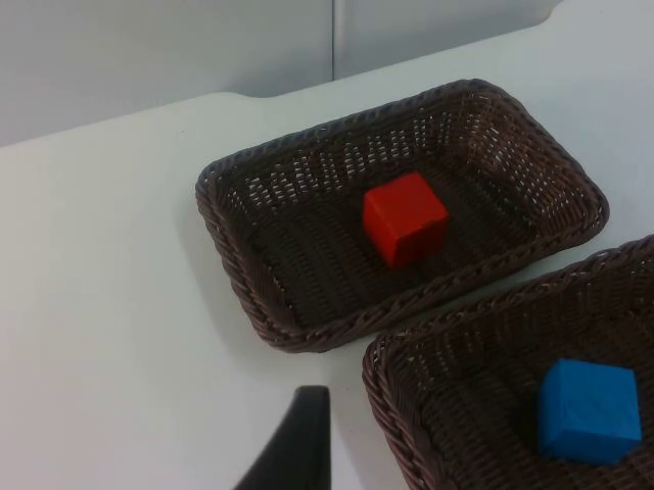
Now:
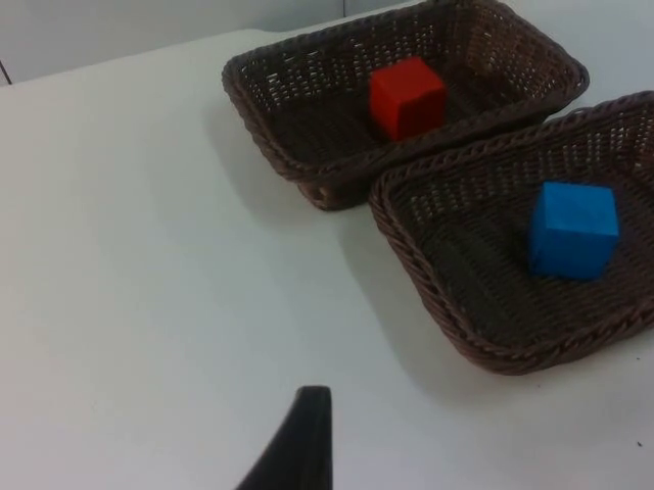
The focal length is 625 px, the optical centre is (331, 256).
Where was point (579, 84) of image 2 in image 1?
[598, 220]
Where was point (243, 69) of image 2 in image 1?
[220, 178]
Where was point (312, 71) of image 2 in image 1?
[298, 173]
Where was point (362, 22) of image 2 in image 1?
[355, 120]
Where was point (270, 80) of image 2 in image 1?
[251, 185]
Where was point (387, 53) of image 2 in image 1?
[382, 149]
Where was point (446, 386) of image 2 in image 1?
out of view
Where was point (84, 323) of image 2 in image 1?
out of view
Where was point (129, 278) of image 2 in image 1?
[88, 440]
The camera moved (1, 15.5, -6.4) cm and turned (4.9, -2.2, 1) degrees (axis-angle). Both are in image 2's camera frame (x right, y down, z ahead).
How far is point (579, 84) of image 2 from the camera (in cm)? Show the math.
In image 1: (598, 220)
Lens distortion: small
Without the rotation = (598, 220) rotated by (-4.9, 2.2, -1) degrees = (626, 268)
Shift in y = 268 − 84 = 184 px
Pixels from centre = 268 − 256 = 12 px
Depth = (focal length × move down − pixels from centre × move ahead) ÷ shift = (625 × 15.5 − 12 × (-6.4)) ÷ 184 = (9687.5 − (-76.8)) ÷ 184 = 9764.3 ÷ 184 = 53.1 cm
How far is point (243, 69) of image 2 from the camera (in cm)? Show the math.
In image 1: (220, 178)
Lens distortion: small
Without the rotation = (220, 178) rotated by (-4.9, 2.2, -1) degrees = (244, 234)
Shift in y = 234 − 69 = 165 px
Pixels from centre = 234 − 256 = -22 px
Depth = (focal length × move down − pixels from centre × move ahead) ÷ shift = (625 × 15.5 − (-22) × (-6.4)) ÷ 165 = (9687.5 − 140.8) ÷ 165 = 9546.7 ÷ 165 = 57.9 cm
